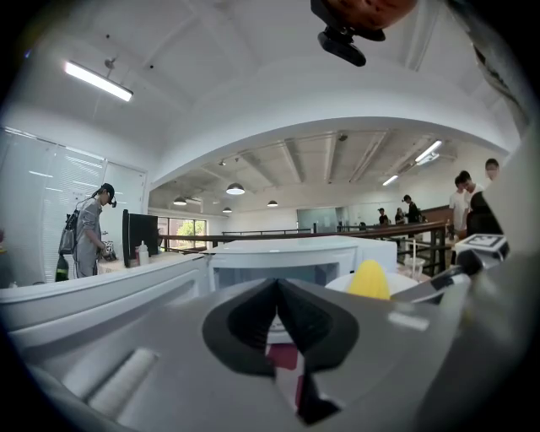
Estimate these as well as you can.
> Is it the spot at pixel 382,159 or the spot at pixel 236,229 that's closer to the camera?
spot at pixel 382,159
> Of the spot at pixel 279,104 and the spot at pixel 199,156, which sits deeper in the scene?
spot at pixel 199,156
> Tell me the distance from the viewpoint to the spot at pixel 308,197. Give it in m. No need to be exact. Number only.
4.4
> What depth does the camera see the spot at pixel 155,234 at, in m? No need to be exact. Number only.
1.2
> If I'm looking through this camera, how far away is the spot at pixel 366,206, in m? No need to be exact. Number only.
3.9
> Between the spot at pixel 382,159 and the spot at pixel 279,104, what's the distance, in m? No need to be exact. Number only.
3.8
